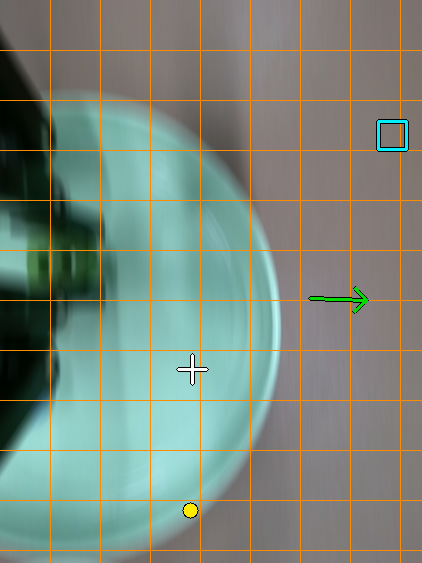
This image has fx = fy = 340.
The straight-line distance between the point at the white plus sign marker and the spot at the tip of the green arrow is 8 cm.
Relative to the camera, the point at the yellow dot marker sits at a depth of 14 cm.
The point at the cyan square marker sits 15 cm from the camera.
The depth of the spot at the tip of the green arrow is 15 cm.
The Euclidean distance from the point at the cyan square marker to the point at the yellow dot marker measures 18 cm.
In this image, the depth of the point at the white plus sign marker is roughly 16 cm.
